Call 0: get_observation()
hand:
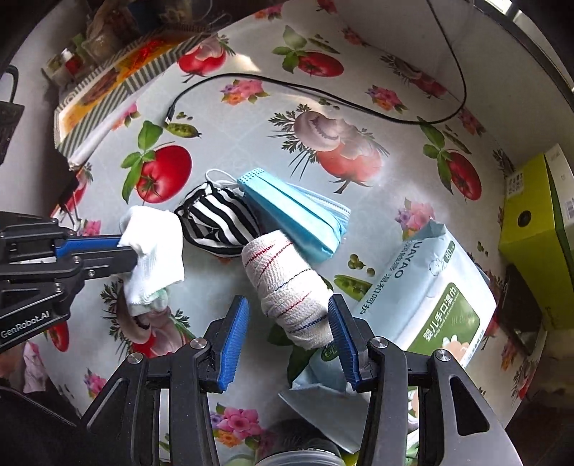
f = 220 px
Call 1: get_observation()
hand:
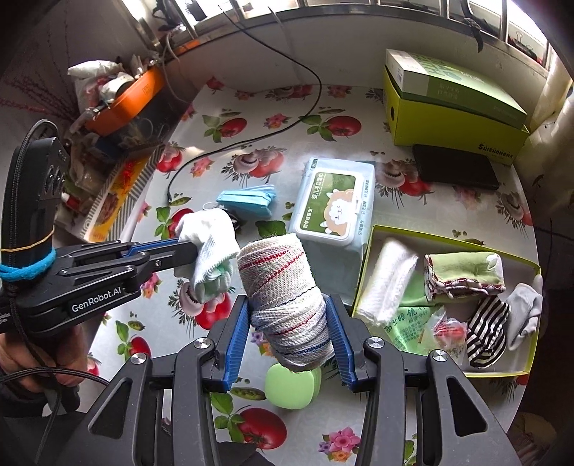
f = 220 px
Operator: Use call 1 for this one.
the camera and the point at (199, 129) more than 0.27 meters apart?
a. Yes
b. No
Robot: a.
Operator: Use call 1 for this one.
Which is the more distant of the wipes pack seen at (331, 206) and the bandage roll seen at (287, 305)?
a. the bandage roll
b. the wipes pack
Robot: b.
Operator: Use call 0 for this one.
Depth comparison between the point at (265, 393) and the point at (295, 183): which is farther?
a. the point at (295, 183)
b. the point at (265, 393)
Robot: a.
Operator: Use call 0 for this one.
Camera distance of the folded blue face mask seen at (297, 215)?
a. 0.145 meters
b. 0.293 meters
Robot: a.
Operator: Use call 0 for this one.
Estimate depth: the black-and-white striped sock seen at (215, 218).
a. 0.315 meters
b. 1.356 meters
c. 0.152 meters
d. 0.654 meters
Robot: c.
